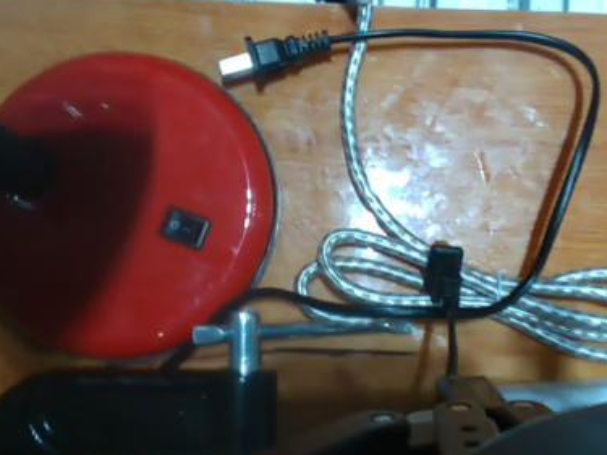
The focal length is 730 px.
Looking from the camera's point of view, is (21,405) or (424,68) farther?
(424,68)

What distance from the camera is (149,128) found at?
1.089ft

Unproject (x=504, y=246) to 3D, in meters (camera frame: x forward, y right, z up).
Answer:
(0.343, 0.095, -0.009)

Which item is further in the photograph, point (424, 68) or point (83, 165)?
point (424, 68)

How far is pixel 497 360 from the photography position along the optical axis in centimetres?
33.8

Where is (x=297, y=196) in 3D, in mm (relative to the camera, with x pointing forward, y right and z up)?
(352, -3, 15)

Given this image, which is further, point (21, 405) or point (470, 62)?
point (470, 62)

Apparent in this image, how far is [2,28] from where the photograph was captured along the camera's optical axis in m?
0.368

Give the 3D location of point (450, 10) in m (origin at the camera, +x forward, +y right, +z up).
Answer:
(0.355, 0.072, 0.106)

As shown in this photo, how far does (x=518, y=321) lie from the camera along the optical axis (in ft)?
1.088

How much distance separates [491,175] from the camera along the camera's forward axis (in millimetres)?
347

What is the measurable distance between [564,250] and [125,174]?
20.6 cm

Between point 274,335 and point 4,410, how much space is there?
4.69 inches

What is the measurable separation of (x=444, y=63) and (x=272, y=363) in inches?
6.53

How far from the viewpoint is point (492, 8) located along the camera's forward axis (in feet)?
1.169

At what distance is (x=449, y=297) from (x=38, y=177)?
7.22 inches

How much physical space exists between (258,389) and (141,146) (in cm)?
11.9

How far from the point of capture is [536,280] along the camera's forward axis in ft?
1.082

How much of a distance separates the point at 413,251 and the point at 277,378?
0.087 m

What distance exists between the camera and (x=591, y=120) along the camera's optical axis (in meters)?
0.318

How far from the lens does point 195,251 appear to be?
326mm
